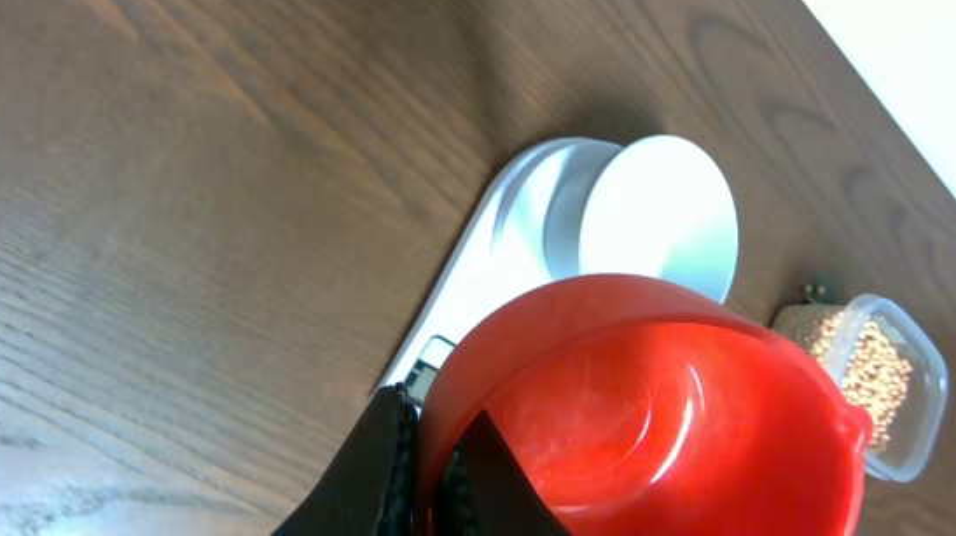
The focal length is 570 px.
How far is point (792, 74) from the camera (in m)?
0.492
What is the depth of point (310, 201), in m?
0.308
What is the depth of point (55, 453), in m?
0.261
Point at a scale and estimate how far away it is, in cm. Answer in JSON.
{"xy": [596, 206], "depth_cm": 28.8}
